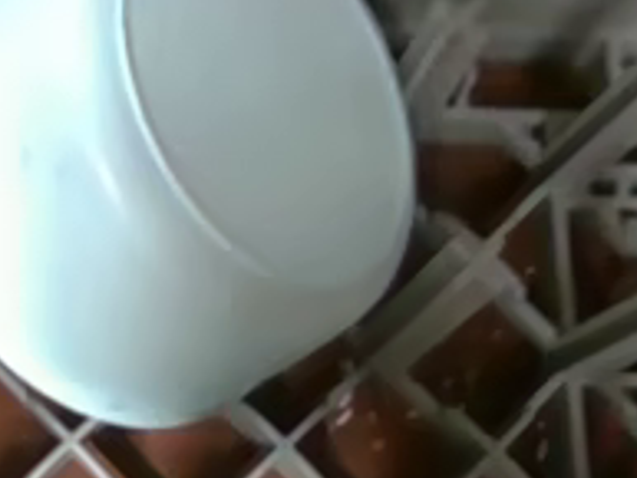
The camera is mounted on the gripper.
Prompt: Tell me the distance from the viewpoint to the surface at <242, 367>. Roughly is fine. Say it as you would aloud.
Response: one hundred ninety-seven millimetres

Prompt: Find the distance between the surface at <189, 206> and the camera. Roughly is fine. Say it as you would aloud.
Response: one hundred seventy-five millimetres

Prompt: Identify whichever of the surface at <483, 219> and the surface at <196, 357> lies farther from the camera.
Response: the surface at <483, 219>

